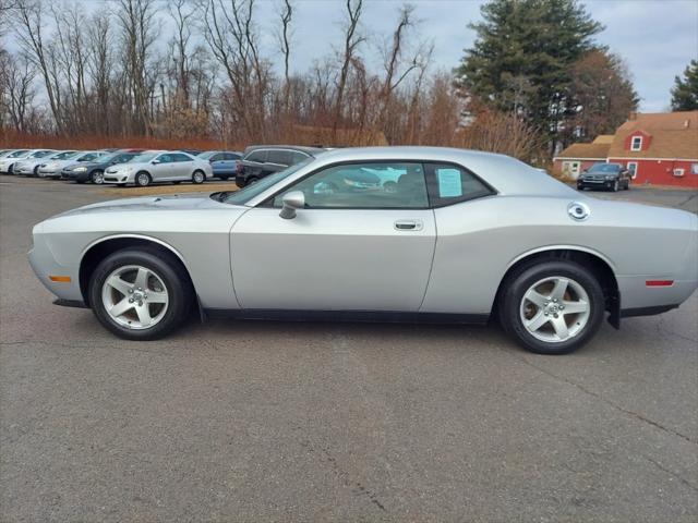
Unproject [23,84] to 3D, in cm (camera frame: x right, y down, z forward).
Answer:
(-3697, -2013, 5378)

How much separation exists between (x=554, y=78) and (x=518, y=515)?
2133 inches

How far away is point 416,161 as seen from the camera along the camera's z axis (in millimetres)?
3582

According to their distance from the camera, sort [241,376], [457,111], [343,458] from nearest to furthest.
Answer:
[343,458]
[241,376]
[457,111]

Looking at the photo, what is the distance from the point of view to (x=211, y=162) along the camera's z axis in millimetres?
23812

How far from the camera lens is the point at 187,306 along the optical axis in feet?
12.0

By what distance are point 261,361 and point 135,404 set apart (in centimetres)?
87

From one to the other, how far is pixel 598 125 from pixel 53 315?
65.1 m

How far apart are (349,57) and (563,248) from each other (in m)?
32.0

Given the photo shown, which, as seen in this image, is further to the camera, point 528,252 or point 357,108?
point 357,108

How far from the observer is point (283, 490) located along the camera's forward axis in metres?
2.11

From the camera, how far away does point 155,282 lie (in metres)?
3.65

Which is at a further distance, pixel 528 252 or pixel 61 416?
pixel 528 252

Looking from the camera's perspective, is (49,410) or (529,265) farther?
(529,265)

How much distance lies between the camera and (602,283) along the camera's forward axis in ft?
11.9

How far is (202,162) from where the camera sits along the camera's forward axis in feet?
70.6

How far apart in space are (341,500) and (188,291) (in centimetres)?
213

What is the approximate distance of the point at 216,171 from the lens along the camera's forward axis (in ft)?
79.1

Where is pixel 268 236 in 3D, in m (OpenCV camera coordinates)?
(-0.58, -0.18, 3.41)

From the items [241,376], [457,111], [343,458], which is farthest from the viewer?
[457,111]

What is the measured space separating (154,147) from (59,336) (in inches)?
1575

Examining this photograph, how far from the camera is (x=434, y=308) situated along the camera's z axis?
3.54m

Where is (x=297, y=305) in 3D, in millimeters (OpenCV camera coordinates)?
(-390, 333, 3568)
